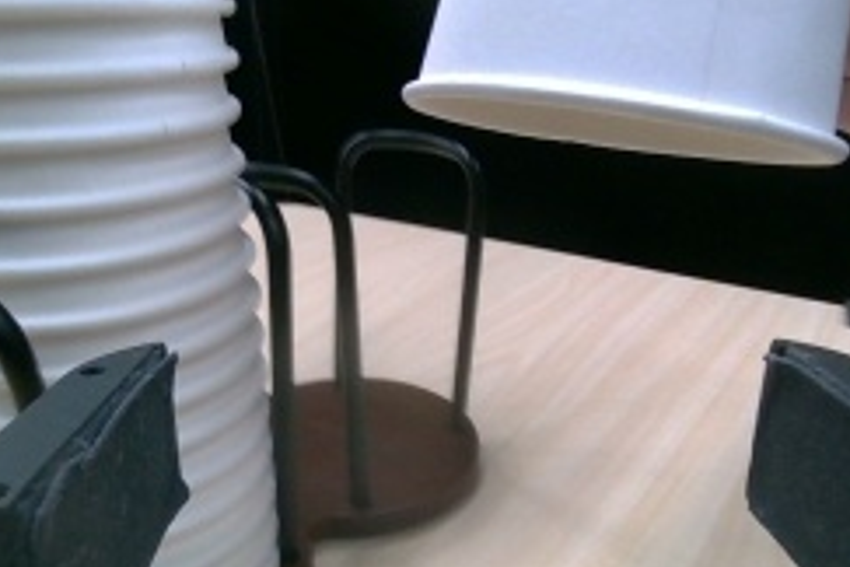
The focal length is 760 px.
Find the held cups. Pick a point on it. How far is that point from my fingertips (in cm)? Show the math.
Where the fingertips would meet: pixel (456, 386), depth ≈ 11.4 cm
Held cups: pixel (648, 22), depth ≈ 12.0 cm
Ahead = object depth − fingertip depth = 12.0 − 11.4 = 0.6 cm
Right of the fingertips ≈ 3.1 cm
Down from the fingertips ≈ -5.7 cm
Total distance = √(ahead² + right² + down²) = √(0.6² + 3.1² + (-5.7)²) = 6.5 cm
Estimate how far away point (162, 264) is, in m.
0.168
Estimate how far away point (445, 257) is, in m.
0.575
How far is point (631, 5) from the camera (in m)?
0.121
